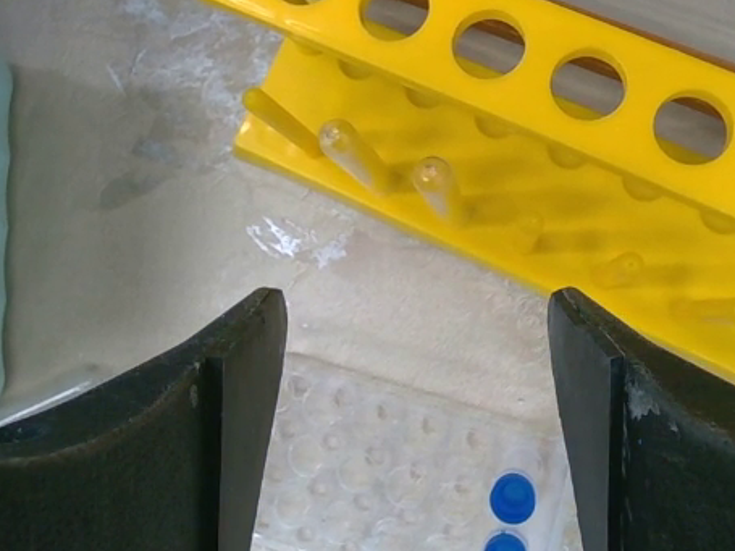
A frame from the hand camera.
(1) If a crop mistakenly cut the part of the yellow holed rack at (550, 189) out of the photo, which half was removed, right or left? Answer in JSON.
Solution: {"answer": "right"}
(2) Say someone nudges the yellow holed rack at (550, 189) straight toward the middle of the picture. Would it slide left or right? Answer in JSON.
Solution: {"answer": "left"}
